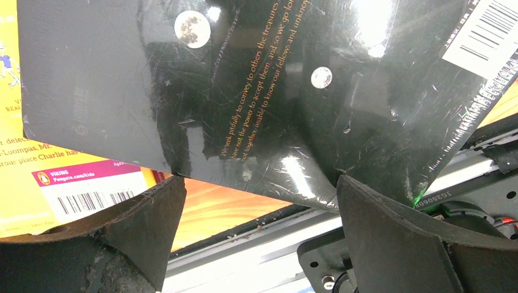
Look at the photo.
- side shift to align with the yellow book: left 4.7 in
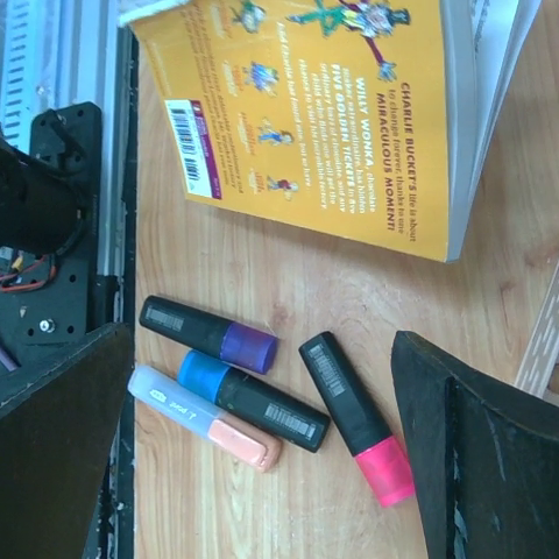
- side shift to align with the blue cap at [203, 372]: left 1.8 in
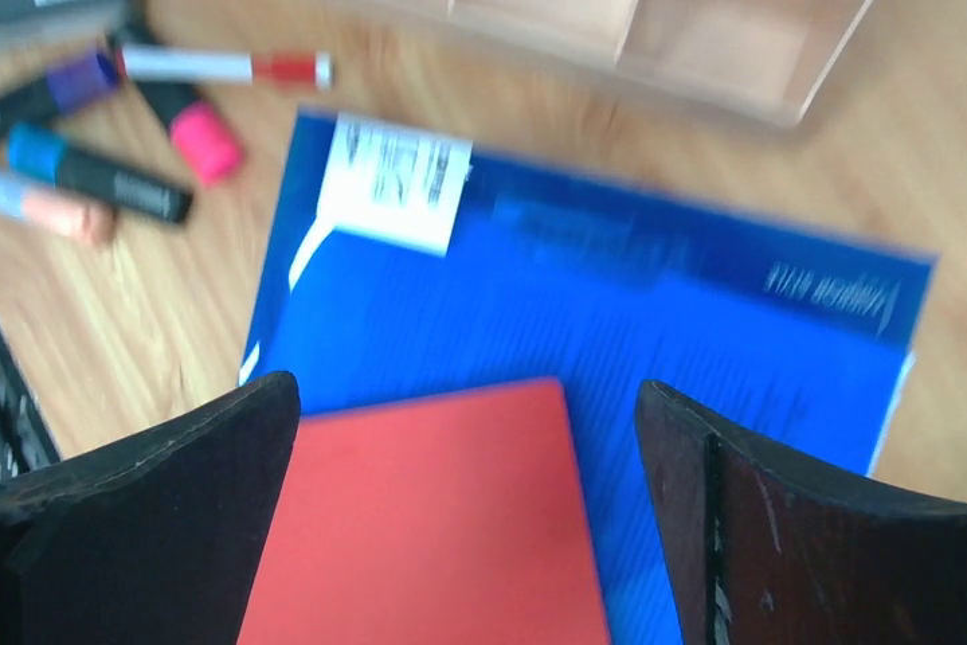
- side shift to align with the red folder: left 0.9 in
